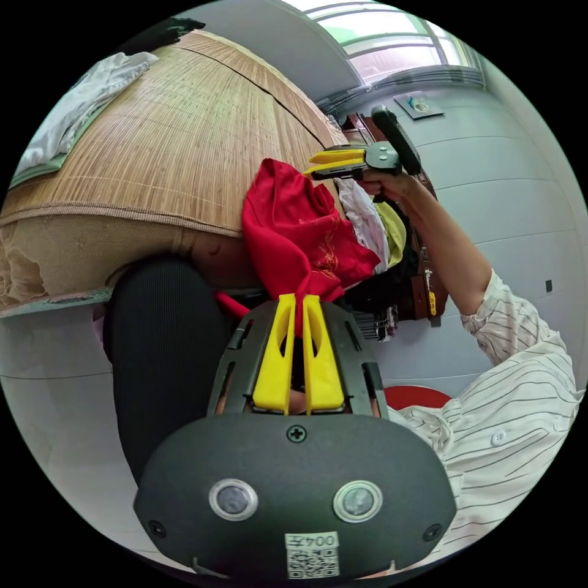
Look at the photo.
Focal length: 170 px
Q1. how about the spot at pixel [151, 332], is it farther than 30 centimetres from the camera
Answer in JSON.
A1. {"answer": false}

